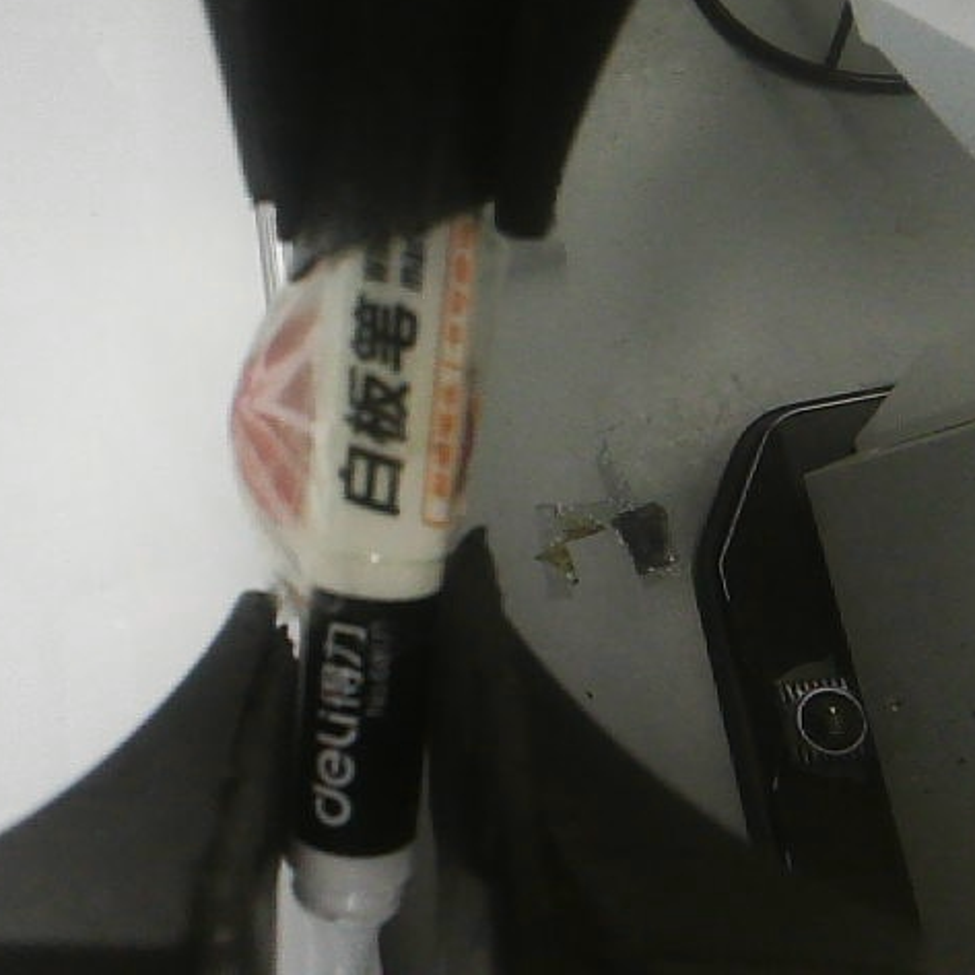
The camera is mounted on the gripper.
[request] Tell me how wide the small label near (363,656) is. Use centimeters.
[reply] Edge to edge, the small label near (363,656) spans 1.3 centimeters.
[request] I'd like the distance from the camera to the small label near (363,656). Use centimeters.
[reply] From the viewpoint of this photo, the small label near (363,656) is 10.6 centimeters away.
